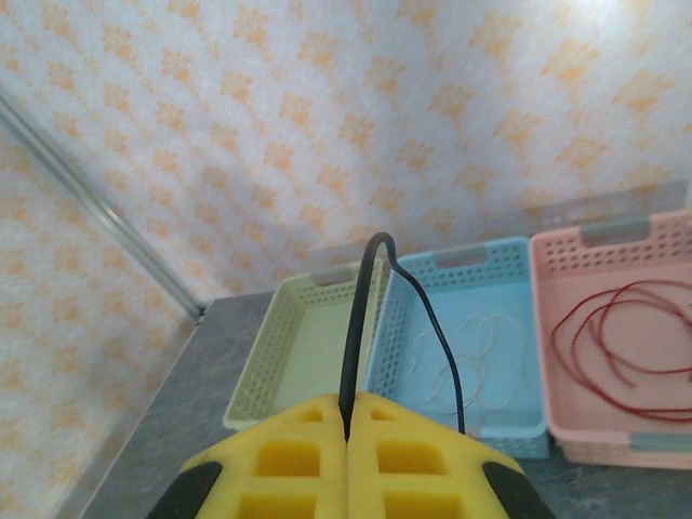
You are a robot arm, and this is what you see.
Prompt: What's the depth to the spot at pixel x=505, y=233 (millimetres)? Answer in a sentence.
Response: The camera is separated from the spot at pixel x=505, y=233 by 679 mm.

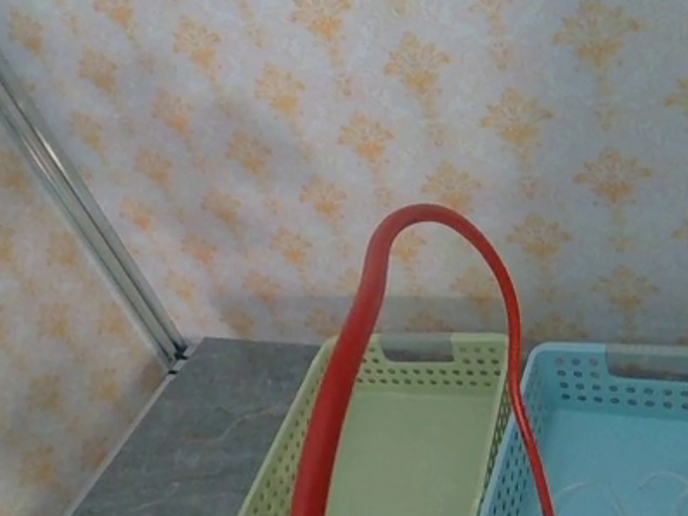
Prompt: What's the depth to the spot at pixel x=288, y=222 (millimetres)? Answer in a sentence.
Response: The camera is separated from the spot at pixel x=288, y=222 by 771 mm.

